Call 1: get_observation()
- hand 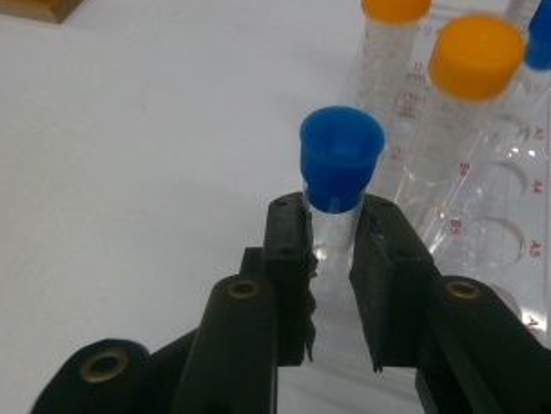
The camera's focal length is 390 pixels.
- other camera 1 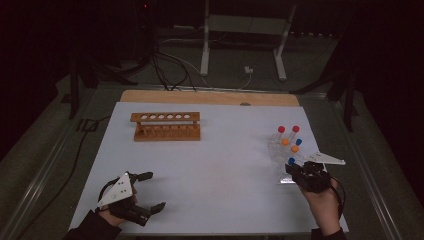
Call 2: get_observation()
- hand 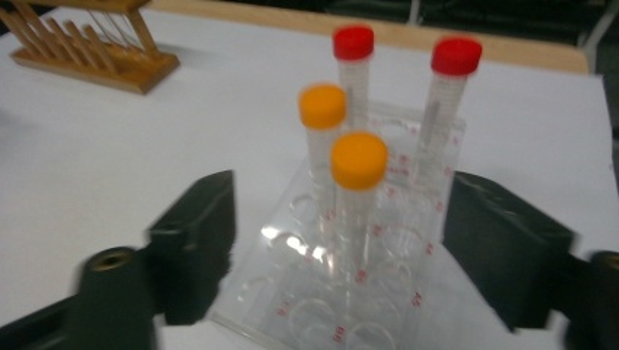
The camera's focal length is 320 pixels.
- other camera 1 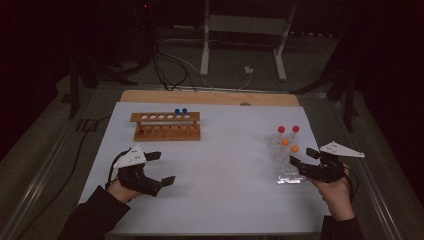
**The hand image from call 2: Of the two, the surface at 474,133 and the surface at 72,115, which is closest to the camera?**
the surface at 474,133

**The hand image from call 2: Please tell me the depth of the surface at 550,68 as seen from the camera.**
35.9 cm

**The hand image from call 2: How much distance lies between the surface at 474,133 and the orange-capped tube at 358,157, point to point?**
21.5 cm

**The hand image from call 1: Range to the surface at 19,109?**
27.4 cm

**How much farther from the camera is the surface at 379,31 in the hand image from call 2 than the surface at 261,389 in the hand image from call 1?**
39.7 cm

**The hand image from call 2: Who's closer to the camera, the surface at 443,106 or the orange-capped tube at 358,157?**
the orange-capped tube at 358,157

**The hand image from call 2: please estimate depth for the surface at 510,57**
38.0 cm

